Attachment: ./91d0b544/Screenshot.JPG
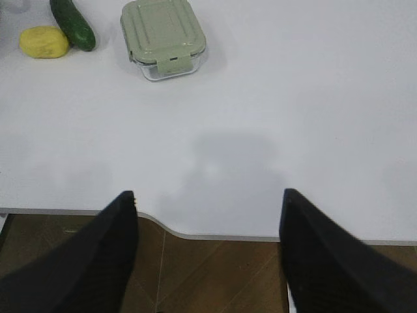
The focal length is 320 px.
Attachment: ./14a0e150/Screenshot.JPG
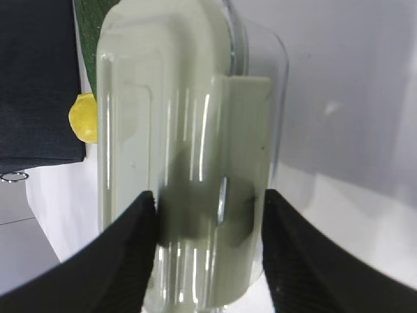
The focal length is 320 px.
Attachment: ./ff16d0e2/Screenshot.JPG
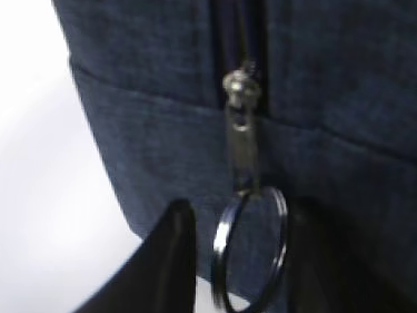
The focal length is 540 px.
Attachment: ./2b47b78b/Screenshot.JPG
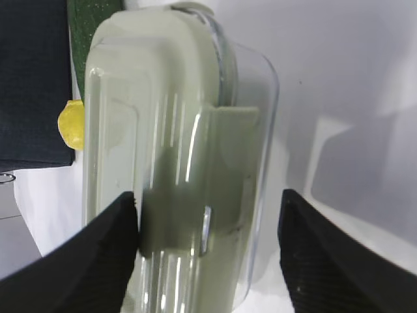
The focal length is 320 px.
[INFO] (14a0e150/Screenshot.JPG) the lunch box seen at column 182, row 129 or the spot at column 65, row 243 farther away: the spot at column 65, row 243
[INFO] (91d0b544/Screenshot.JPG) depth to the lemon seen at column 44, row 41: 472 millimeters
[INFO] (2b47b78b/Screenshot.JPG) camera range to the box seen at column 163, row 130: 98 millimeters
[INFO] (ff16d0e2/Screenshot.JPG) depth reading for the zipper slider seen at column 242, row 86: 98 millimeters
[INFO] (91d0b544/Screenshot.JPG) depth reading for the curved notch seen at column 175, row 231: 342 millimeters
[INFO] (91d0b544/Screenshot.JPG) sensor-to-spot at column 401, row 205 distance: 352 millimeters
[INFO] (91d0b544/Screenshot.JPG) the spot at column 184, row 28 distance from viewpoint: 445 millimeters
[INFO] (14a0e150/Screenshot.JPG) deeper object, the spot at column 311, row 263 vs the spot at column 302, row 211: the spot at column 302, row 211
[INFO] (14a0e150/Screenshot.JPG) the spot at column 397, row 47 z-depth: 110 millimeters
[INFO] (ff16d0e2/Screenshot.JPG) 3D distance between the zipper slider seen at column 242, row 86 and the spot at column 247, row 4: 16 millimeters
